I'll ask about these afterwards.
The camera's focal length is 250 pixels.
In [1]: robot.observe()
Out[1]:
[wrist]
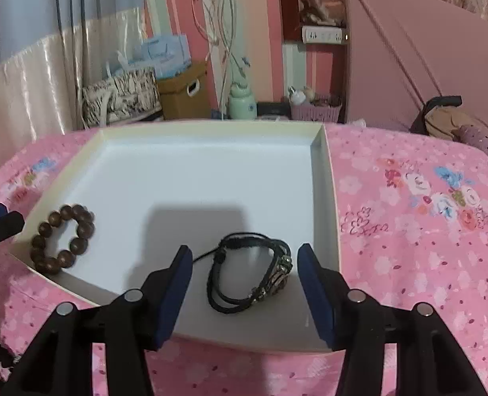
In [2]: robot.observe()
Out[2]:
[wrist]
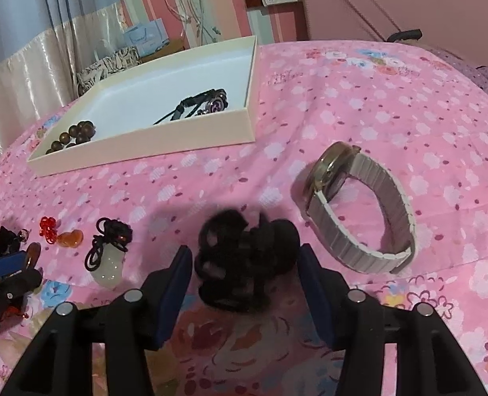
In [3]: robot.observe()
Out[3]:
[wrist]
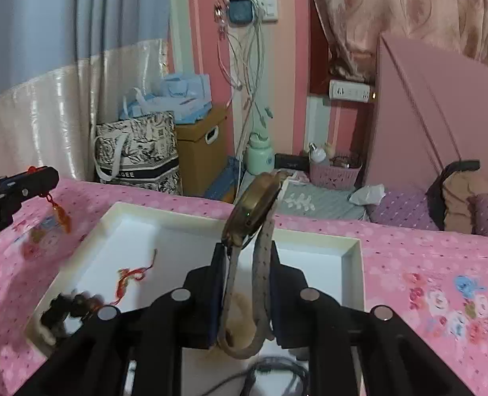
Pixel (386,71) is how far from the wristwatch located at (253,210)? As the crow flies, the wristwatch located at (253,210) to pixel (386,71) is 75.7 centimetres.
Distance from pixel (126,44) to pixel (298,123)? distance from pixel (298,123) to pixel (126,44) is roughly 69.3 centimetres
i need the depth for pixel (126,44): Looking through the camera, pixel (126,44) is about 63.2 centimetres away.
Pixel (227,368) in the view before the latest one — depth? Judging by eye, pixel (227,368) in the view before the latest one is 9.4 centimetres from the camera.
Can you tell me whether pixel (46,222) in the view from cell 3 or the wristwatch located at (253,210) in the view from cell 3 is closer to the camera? Looking at pixel (46,222) in the view from cell 3 and the wristwatch located at (253,210) in the view from cell 3, the camera sits closer to the wristwatch located at (253,210) in the view from cell 3.
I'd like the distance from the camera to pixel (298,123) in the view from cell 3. The distance from the camera to pixel (298,123) in the view from cell 3 is 87.7 centimetres.
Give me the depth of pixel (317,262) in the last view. The camera's distance to pixel (317,262) in the last view comes out to 27.2 centimetres.
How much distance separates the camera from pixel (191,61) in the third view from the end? The image puts pixel (191,61) in the third view from the end at a depth of 84.5 centimetres.
